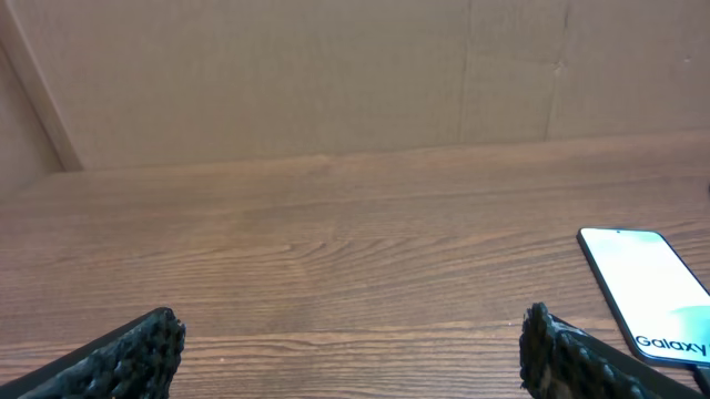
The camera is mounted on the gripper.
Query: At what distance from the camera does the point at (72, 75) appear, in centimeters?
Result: 56.9 cm
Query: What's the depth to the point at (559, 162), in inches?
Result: 20.0 in
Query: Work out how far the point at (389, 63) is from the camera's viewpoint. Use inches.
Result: 21.9 in
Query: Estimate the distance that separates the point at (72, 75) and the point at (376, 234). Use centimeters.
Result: 55.7 cm
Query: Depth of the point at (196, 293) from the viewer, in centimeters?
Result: 34.7 cm
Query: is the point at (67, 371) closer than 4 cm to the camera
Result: No
